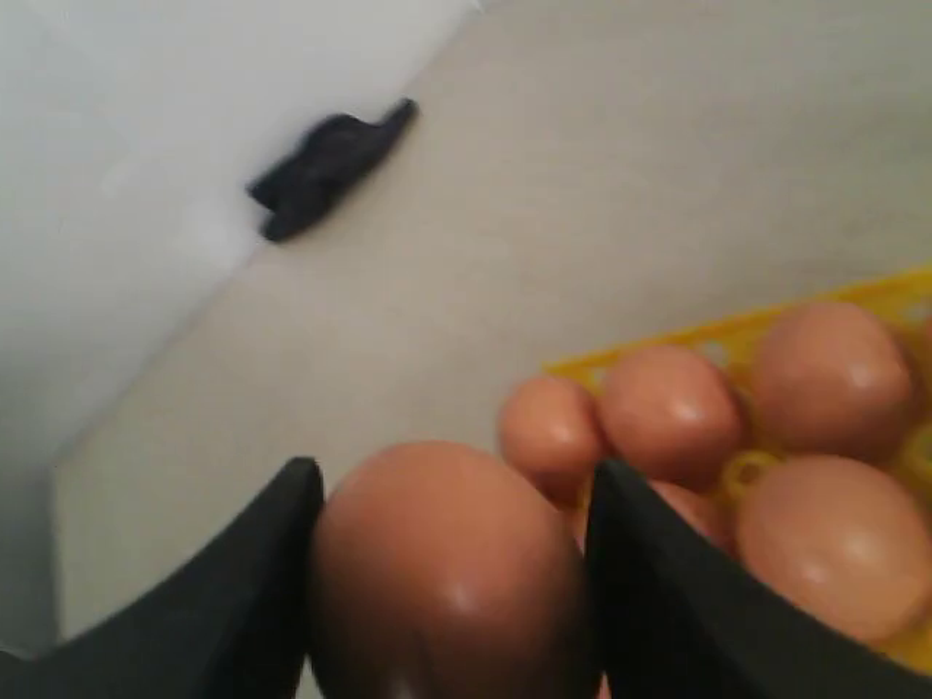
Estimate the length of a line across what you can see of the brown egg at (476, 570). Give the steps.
Actual size ≈ 3.7 cm
Edges: (310, 570), (583, 570)
Size in pixels = 583 - 310 = 273 px
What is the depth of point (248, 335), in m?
0.663
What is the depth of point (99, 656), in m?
0.067
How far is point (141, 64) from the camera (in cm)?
68.8
